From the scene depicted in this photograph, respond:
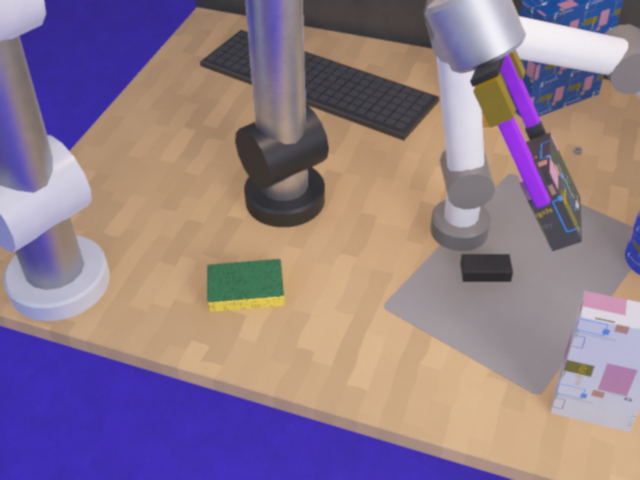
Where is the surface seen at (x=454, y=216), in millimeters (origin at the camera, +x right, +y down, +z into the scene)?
(193, -34, 1223)

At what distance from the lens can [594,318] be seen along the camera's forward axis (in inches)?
36.04

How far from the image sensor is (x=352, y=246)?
1.259 m

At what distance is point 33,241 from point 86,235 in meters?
0.190

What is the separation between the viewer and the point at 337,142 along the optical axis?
143.3 centimetres

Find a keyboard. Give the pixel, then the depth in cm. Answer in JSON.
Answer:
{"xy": [338, 89], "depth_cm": 151.3}

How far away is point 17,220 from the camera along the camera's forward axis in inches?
40.69

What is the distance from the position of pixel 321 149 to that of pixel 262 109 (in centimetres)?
11.6

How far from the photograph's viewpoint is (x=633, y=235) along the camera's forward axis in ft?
3.896

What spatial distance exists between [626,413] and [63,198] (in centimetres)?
73.5

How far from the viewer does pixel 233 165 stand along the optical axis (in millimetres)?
1396

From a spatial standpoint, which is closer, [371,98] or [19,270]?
[19,270]

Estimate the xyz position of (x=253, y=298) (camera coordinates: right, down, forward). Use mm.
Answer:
(-91, 80, 1162)

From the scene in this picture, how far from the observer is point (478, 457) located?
1.011 m

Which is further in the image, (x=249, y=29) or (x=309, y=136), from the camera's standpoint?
(x=309, y=136)

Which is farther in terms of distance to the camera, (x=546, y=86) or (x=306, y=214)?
(x=546, y=86)

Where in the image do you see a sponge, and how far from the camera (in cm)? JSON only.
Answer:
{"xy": [245, 285], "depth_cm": 117.3}

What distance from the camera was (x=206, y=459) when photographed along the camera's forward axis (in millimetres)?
1831

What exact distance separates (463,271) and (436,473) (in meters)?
0.753
